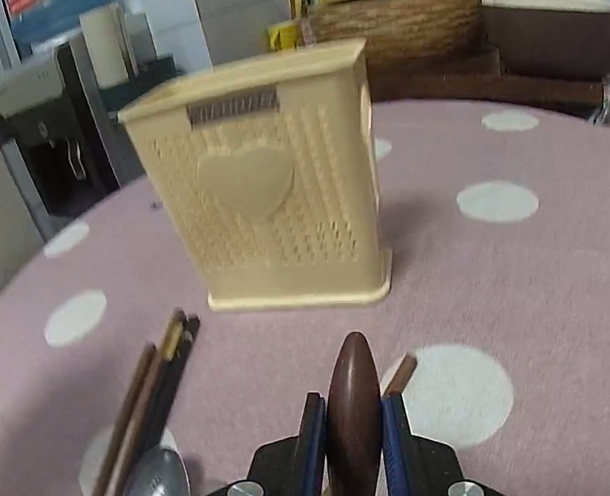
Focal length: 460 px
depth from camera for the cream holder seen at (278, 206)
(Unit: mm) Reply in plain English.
In camera coordinates, the cream holder seen at (278, 206) has a depth of 265 millimeters.
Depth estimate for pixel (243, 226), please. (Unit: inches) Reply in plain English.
Measured from the camera, pixel (243, 226) is 11.0 inches away.
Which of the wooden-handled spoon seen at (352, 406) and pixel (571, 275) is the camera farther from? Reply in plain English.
Measured from the camera, the farther of the wooden-handled spoon seen at (352, 406) and pixel (571, 275) is pixel (571, 275).
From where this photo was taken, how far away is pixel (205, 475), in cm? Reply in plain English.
Pixel (205, 475) lies at roughly 21.4 centimeters from the camera.
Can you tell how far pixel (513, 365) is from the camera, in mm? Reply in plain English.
Pixel (513, 365) lies at roughly 222 millimeters from the camera.
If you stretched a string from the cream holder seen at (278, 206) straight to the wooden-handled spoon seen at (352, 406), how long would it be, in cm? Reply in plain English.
Between the cream holder seen at (278, 206) and the wooden-handled spoon seen at (352, 406), the distance is 16.9 centimeters.
